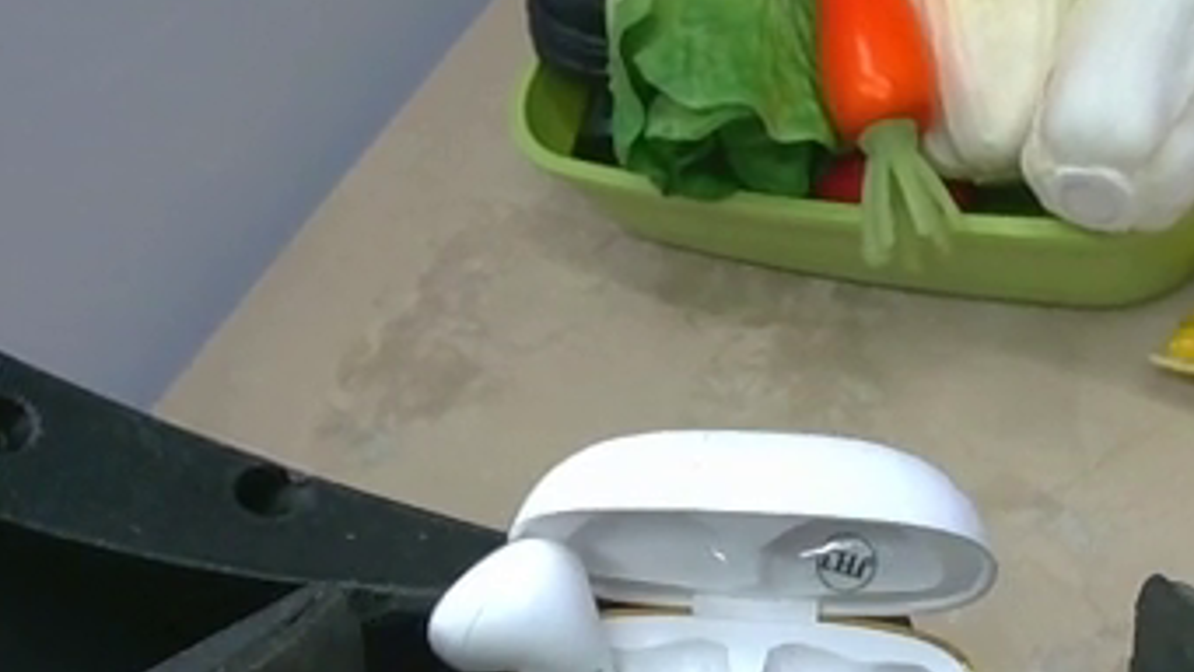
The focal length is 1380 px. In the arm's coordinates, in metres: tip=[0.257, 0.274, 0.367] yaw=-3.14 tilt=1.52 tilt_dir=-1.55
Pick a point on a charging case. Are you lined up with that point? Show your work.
Charging case: at (761, 565)
Going straight down, the gripper lands at: (757, 638)
Gap right in the image: about 0.003 m
Gap up in the image: about 0.005 m
Image right, in the arm's axes = (cos(yaw), sin(yaw)) = (cos(-3.14), sin(-3.14)) = (-1.000, -0.002)
Image up, in the arm's axes = (-sin(yaw), cos(yaw)) = (0.002, -1.000)
Move = gap right * image right + gap up * image up = 0.003 * (-1.000, -0.002) + 0.005 * (0.002, -1.000) = (-0.003, -0.005) m
New position = tip + move = (0.257, 0.274) + (-0.003, -0.005) = (0.254, 0.269) m
Distance to move = sqrt((-0.003)^2 + (-0.005)^2) = 0.006 m
Lined up (within 0.02 m)? 0.006 < 0.02, so yes
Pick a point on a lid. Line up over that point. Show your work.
Lid: at (821, 523)
Going straight down, the gripper lands at: (757, 638)
Gap right in the image: about 0.011 m
Gap up in the image: about 0.005 m
Image right, in the arm's axes = (cos(yaw), sin(yaw)) = (cos(-3.14), sin(-3.14)) = (-1.000, -0.002)
Image up, in the arm's axes = (-sin(yaw), cos(yaw)) = (0.002, -1.000)
Move = gap right * image right + gap up * image up = 0.011 * (-1.000, -0.002) + 0.005 * (0.002, -1.000) = (-0.011, -0.005) m
New position = tip + move = (0.257, 0.274) + (-0.011, -0.005) = (0.246, 0.269) m
Distance to move = sqrt((-0.011)^2 + (-0.005)^2) = 0.012 m
Lined up already (within 0.02 m)? 0.012 < 0.02, so yes
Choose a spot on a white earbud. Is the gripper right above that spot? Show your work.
White earbud: at (519, 610)
Going straight down, the gripper lands at: (757, 638)
Gap right in the image: about -0.020 m
Gap up in the image: about -0.003 m
Image right, in the arm's axes = (cos(yaw), sin(yaw)) = (cos(-3.14), sin(-3.14)) = (-1.000, -0.002)
Image up, in the arm's axes = (-sin(yaw), cos(yaw)) = (0.002, -1.000)
Move = gap right * image right + gap up * image up = -0.020 * (-1.000, -0.002) + (-0.003) * (0.002, -1.000) = (0.020, 0.003) m
New position = tip + move = (0.257, 0.274) + (0.020, 0.003) = (0.277, 0.277) m
Distance to move = sqrt(0.020^2 + 0.003^2) = 0.02022 m
Lined up (within 0.02 m)? 0.02022 >= 0.02, so no
